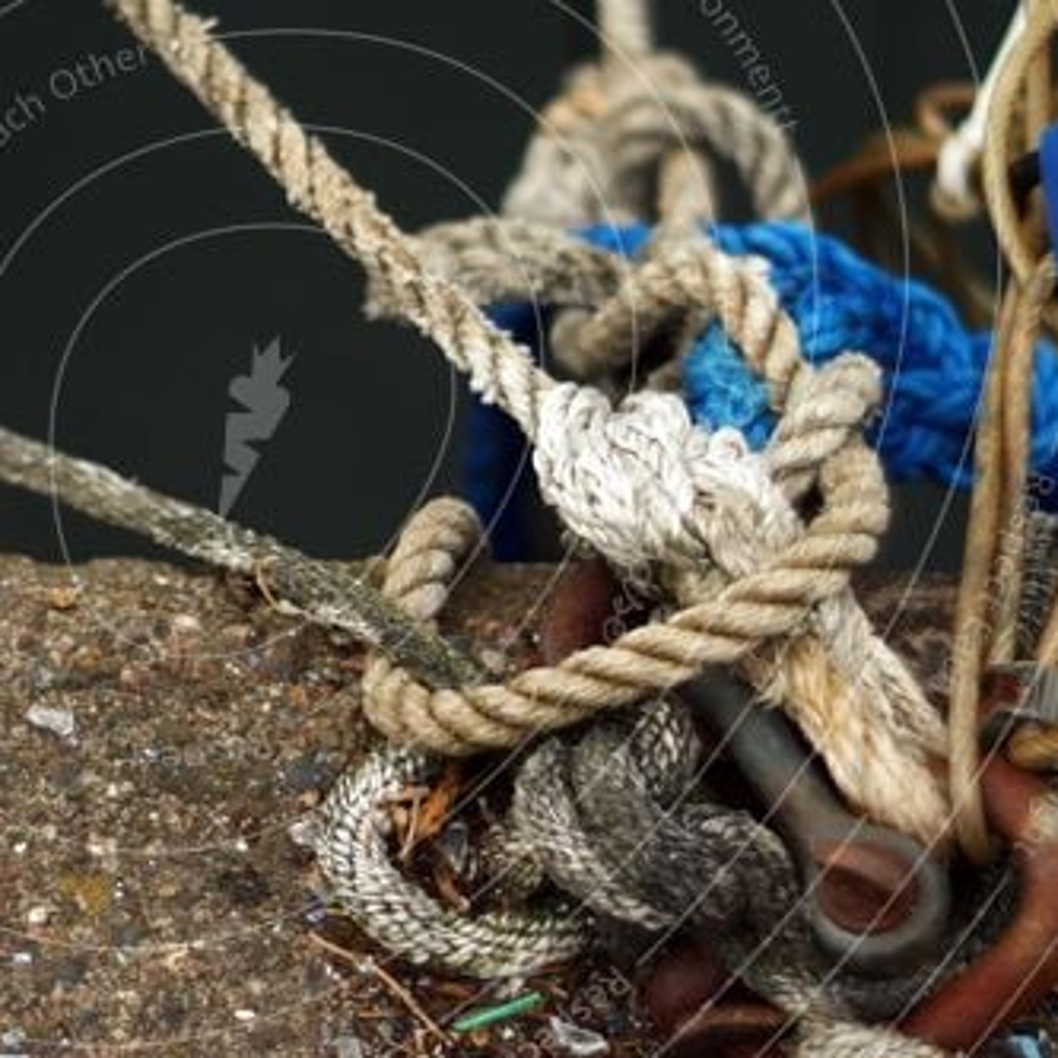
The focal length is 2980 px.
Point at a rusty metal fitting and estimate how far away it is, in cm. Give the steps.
Pixel: (795, 792)
Endpoints: (563, 570), (932, 954)
Size in pixels = sqrt((932 - 563)^2 + (954 - 570)^2) = 533 px
Physical size ≈ 24.6 cm
Depth = focal length * physical size / size in pixels = 2980 * 24.6 / 533 = 137.5 cm
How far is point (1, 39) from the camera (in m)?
2.036
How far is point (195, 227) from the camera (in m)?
2.002
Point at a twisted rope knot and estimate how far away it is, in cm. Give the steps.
Pixel: (640, 150)
Endpoints: (525, 154), (789, 144)
Size in pixels = sqrt((789 - 525)^2 + (154 - 144)^2) = 264 px
Physical size ≈ 15.9 cm
Depth = focal length * physical size / size in pixels = 2980 * 15.9 / 264 = 179.5 cm
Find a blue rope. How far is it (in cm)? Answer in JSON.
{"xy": [827, 332], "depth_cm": 155.7}
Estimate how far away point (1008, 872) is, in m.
1.396
